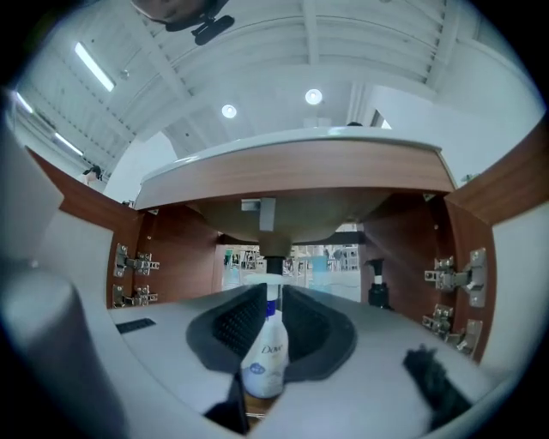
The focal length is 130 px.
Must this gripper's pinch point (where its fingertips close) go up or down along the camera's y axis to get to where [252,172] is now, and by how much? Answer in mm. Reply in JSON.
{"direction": "up", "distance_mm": 107}

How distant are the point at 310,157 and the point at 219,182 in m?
0.110

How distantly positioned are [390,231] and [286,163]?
295mm

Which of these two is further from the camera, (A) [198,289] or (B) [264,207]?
(A) [198,289]

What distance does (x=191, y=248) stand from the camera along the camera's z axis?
34.9 centimetres

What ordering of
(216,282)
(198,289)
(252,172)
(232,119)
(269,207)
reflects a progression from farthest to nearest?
(232,119), (216,282), (198,289), (269,207), (252,172)

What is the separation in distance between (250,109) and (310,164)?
5.813 meters

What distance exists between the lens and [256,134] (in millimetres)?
5083

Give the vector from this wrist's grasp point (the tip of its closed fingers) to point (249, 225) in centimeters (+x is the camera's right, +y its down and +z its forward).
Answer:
(-4.6, -4.3, 13.3)

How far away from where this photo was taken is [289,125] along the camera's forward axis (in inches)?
180.21

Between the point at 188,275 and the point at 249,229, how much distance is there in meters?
0.268

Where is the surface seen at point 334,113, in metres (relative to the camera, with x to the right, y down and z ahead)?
(2.113, -3.996, 3.742)

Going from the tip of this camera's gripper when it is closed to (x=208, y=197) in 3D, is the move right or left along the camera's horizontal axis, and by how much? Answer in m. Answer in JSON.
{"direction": "left", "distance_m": 0.076}

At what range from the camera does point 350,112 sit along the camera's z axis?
10.205ft

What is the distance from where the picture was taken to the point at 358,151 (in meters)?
0.121

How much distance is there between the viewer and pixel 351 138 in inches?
5.02

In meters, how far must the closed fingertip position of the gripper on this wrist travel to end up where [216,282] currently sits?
0.464

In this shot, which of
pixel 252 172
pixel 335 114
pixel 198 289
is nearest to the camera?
pixel 252 172

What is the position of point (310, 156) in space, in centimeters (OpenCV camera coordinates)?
(3.7, -7.1, 13.1)

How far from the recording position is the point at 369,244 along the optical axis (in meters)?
0.350

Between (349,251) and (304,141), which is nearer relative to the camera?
(304,141)

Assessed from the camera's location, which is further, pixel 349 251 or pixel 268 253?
pixel 349 251

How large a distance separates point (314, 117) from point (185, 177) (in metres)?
5.740

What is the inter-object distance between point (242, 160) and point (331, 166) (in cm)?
10.5

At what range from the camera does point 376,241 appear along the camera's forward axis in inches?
12.28

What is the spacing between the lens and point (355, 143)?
12.5 centimetres

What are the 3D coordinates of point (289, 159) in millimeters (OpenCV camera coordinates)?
(14, -68, 135)
